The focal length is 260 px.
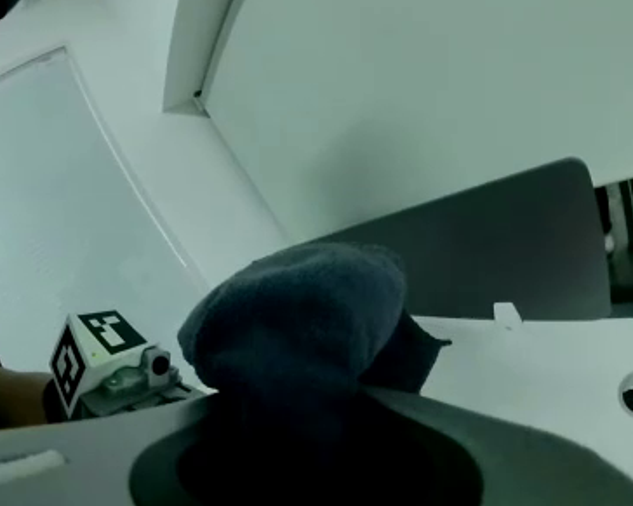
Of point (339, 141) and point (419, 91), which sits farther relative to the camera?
point (339, 141)

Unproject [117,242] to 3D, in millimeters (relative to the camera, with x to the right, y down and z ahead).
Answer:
(-746, -40, 853)

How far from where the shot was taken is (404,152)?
0.539m

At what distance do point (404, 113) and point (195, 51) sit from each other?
0.775m

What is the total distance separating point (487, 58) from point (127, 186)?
3.792 feet

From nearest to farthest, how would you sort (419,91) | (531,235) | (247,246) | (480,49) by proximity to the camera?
(531,235)
(480,49)
(419,91)
(247,246)

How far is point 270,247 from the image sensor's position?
110.2 centimetres

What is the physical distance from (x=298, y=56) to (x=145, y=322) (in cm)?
100.3

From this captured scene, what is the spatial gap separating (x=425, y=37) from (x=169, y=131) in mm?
1014

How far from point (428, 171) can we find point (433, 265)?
0.727 ft

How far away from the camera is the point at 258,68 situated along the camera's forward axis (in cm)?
67.8

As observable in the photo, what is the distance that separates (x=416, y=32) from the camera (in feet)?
1.221

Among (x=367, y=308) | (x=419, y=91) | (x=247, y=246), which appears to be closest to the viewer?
(x=367, y=308)

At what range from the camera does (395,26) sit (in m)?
0.388

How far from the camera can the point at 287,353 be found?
9.2 centimetres

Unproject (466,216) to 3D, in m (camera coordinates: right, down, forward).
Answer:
(0.203, -0.050, 0.327)

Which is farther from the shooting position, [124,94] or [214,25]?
[124,94]

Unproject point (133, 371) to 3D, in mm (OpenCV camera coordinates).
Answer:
(-158, 102, 189)

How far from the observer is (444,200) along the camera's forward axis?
34.2 cm

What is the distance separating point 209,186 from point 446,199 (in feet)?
3.096

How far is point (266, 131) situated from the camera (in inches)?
32.21

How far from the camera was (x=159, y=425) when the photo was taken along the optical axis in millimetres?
61

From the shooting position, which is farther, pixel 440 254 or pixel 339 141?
pixel 339 141
